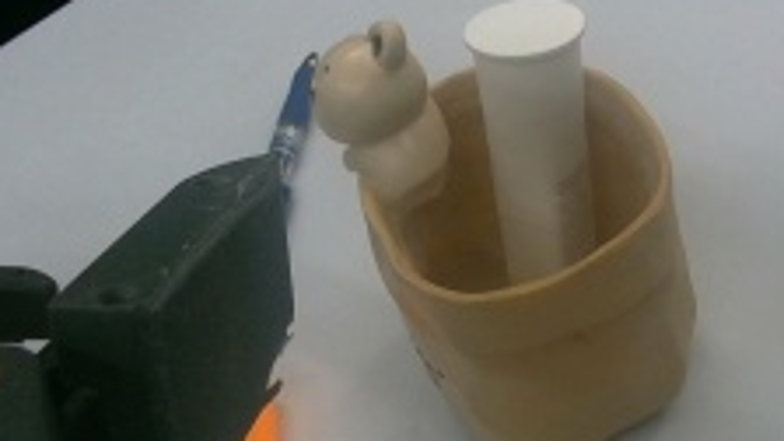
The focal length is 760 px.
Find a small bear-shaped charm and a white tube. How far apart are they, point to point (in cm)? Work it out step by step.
Small bear-shaped charm: at (376, 113), depth ≈ 16.4 cm
White tube: at (523, 40), depth ≈ 16.1 cm
Offset across the image ≈ 3.5 cm
Depth offset = 16.4 − 16.1 = 0.3 cm
Straight-line distance = √(offset across the image² + depth offset²) = √(3.5² + 0.3²) = 3.5 cm
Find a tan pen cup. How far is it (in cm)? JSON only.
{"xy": [551, 355], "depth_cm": 15.6}
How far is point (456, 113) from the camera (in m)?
0.193
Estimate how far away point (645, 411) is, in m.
0.191
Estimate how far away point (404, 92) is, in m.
0.165
